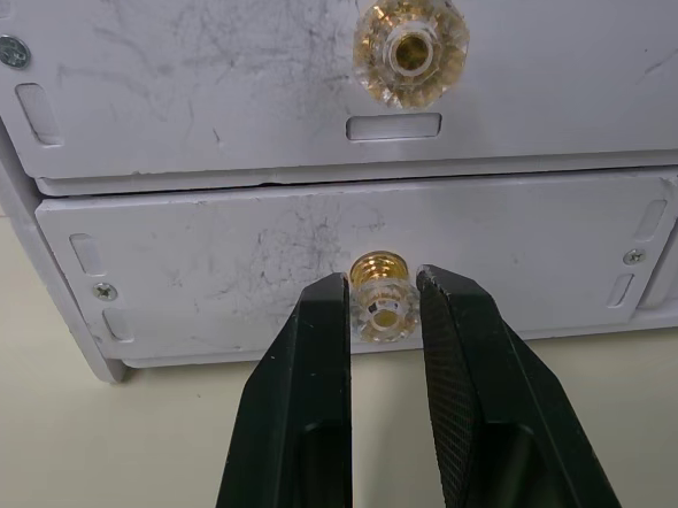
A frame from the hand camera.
The photo places the point at (279,118) at a depth of 9.1 cm.
From the viewpoint of this photo, the point at (22,215) is 10.2 cm away.
From the viewpoint of this photo, the point at (498,252) is 11.1 cm away.
distance from the point at (279,14) to the point at (22,215) is roughly 7.3 cm
In this image, the depth of the point at (279,14) is roughly 8.1 cm.
